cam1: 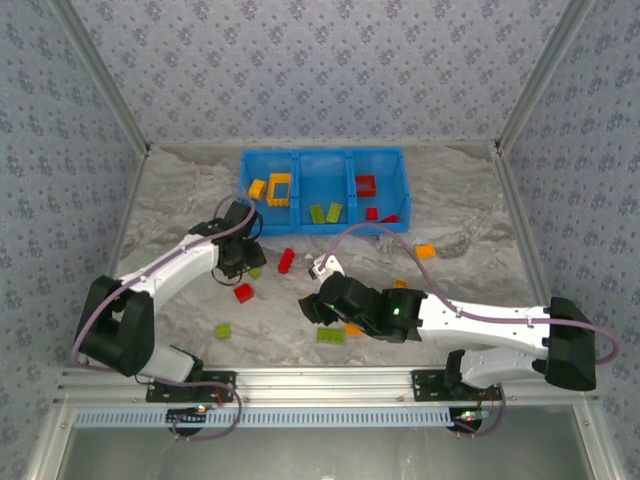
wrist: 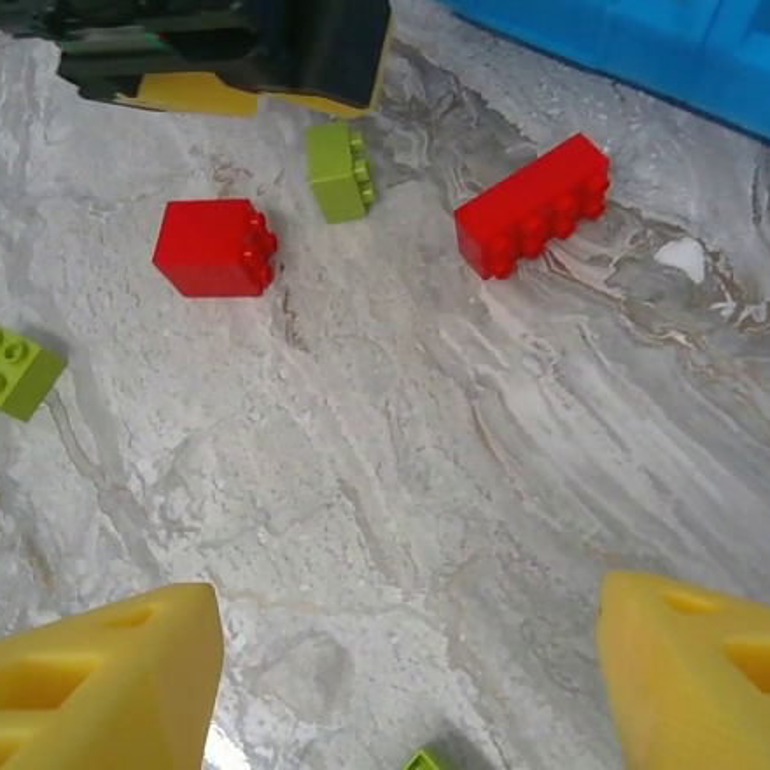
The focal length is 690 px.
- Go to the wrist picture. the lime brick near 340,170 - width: 2.6 cm.
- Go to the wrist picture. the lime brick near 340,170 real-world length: 4.3 cm.
